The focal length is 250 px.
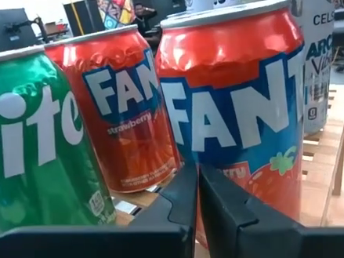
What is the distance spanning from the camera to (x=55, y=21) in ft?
15.81

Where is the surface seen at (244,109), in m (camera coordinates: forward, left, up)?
(0.093, -0.027, 0.007)

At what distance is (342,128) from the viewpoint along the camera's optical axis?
0.24m

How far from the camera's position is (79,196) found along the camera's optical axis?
136 mm

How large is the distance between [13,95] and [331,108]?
11.70 inches

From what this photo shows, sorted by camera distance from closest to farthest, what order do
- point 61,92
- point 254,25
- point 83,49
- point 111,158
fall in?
point 254,25 < point 61,92 < point 83,49 < point 111,158

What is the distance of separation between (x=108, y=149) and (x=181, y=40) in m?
0.11

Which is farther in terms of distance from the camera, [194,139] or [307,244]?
[194,139]

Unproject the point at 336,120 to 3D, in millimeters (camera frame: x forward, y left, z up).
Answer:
(250, -165, 9)

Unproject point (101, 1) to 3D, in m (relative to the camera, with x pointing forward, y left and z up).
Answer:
(5.160, 1.436, 2.588)

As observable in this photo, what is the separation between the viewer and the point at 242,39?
0.284ft

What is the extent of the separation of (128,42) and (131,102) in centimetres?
3.8

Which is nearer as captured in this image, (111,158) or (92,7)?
(111,158)

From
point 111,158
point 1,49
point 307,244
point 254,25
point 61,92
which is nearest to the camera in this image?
point 307,244

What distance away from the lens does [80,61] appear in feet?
0.52

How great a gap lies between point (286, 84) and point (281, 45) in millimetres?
14

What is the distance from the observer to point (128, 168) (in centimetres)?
18.8

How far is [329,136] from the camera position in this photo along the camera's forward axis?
0.23 meters

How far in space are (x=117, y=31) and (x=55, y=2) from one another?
5.62 m

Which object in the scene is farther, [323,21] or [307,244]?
[323,21]

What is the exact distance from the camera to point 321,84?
0.21 metres

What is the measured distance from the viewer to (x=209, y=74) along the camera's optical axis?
0.293 ft

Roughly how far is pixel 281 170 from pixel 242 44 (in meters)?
0.06
